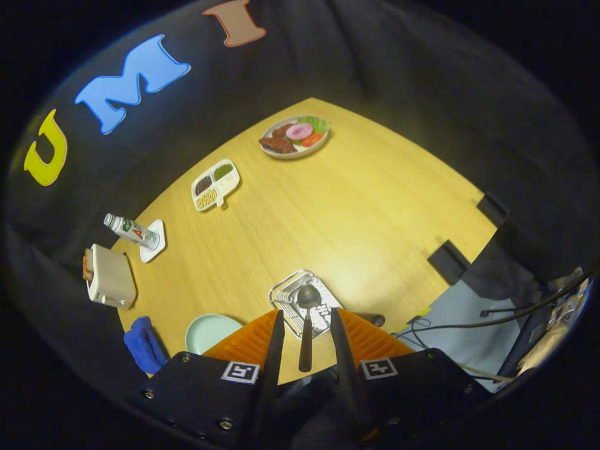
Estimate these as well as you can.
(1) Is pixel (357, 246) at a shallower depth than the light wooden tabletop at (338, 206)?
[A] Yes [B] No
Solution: A
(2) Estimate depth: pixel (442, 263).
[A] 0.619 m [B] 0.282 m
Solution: B
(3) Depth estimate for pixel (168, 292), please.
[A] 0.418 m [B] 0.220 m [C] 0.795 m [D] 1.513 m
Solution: A
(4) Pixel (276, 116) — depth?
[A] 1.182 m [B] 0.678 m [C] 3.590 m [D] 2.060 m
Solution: B
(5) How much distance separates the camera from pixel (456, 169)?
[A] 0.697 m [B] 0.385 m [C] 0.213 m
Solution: B
